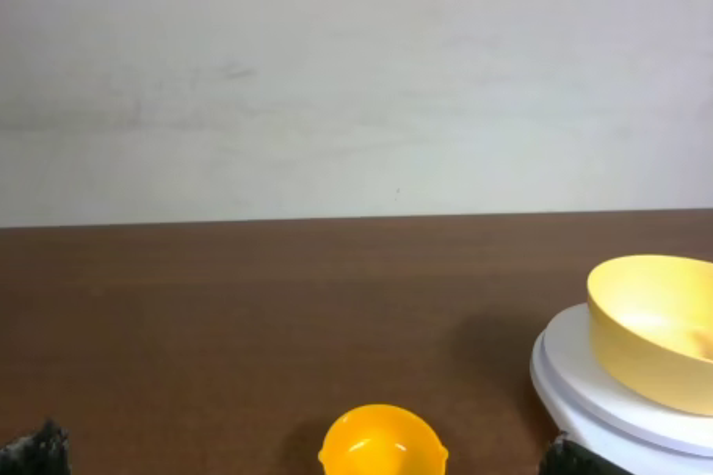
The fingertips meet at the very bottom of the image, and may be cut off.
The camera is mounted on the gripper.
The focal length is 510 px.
### Report the distance the yellow scoop seen at (384,453) lies ahead of the fingertips along the gripper's heading. I need it in cm. Write numbers in words.
fifteen centimetres

### How far is the pale-yellow bowl seen at (698,328) beyond where the jaws currently end, along the gripper axis? I need it in cm. Write numbers in words.
twenty-two centimetres

### Find the left/right offset of the pale-yellow bowl seen at (698,328) relative to the tips of the gripper. I need it in cm. Write numbers in words.
twenty-six centimetres right

### Does the end effector need a leftward or rightward shift to align with the yellow scoop seen at (384,453)?
right

